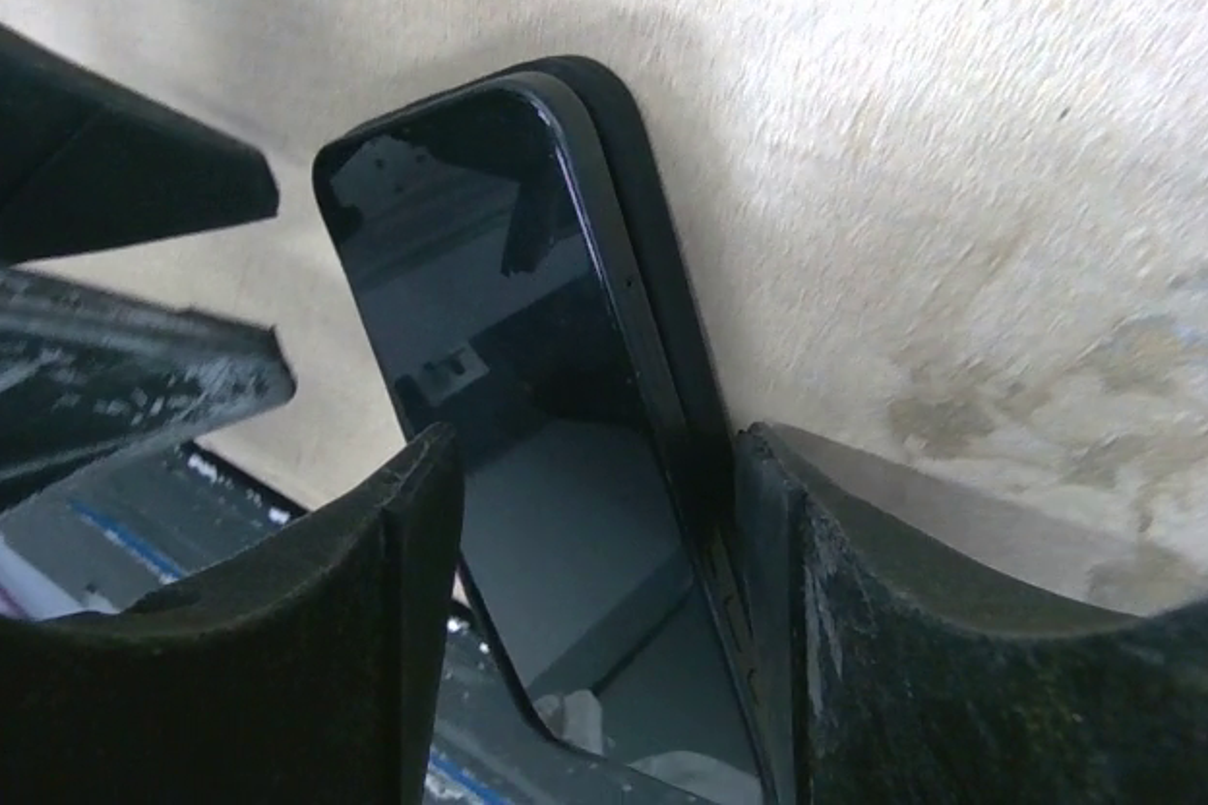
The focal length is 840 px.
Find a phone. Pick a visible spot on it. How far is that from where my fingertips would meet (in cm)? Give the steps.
Where the fingertips would meet: pixel (599, 440), depth ~ 15.0 cm
Phone: pixel (486, 194), depth ~ 13.7 cm
Ahead = object depth - fingertip depth = 13.7 - 15.0 = -1.3 cm
Right of the fingertips ~ -1.8 cm
Down from the fingertips ~ -4.1 cm
Straight-line distance = sqrt(ahead**2 + right**2 + down**2) = sqrt((-1.3)**2 + (-1.8)**2 + (-4.1)**2) = 4.7 cm
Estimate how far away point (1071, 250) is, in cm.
11.4
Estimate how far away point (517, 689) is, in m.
0.185
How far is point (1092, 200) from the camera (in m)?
0.110
